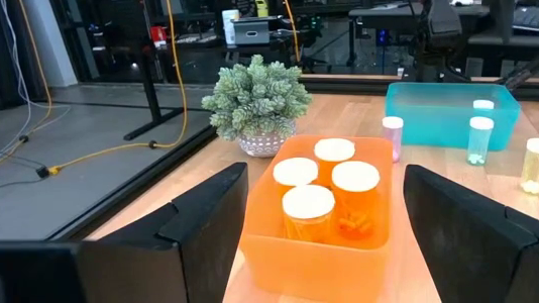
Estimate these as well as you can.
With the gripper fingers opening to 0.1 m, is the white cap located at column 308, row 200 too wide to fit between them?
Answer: No.
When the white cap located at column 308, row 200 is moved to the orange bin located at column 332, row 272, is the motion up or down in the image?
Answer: down
